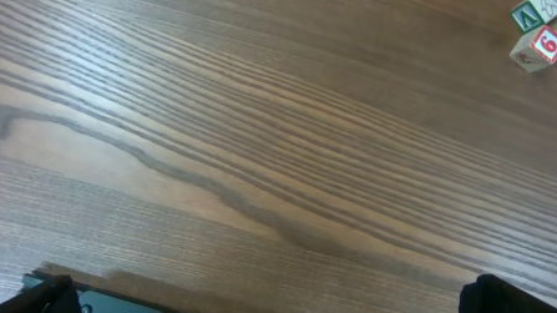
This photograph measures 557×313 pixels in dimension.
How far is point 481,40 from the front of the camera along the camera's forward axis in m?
0.406

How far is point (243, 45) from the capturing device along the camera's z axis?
1.221ft

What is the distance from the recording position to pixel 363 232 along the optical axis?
0.365m

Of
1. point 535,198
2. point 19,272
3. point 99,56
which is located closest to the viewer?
point 19,272

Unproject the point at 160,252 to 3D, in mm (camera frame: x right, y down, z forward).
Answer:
(-100, 81, 340)

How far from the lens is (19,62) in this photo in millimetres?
346

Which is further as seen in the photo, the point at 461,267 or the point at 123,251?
the point at 461,267

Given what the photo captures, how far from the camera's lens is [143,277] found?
0.336m

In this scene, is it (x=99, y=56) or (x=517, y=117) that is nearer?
(x=99, y=56)

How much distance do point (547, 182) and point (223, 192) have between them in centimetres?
31.6

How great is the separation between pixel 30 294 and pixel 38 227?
0.292 metres

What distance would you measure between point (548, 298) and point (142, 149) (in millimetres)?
401

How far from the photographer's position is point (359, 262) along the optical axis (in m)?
0.361

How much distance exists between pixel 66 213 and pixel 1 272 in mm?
66

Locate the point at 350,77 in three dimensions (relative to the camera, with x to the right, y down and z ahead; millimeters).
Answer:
(68, -74, 382)

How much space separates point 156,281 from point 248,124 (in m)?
0.155

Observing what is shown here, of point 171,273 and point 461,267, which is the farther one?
point 461,267

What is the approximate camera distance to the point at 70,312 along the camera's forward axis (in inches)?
3.69

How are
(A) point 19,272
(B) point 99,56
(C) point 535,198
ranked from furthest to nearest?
1. (C) point 535,198
2. (B) point 99,56
3. (A) point 19,272

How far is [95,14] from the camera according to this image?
0.359m

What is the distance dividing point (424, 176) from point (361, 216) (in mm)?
72

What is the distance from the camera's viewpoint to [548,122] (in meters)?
0.404

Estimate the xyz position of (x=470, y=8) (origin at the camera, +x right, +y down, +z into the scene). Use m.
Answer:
(0.195, -0.151, 0.408)
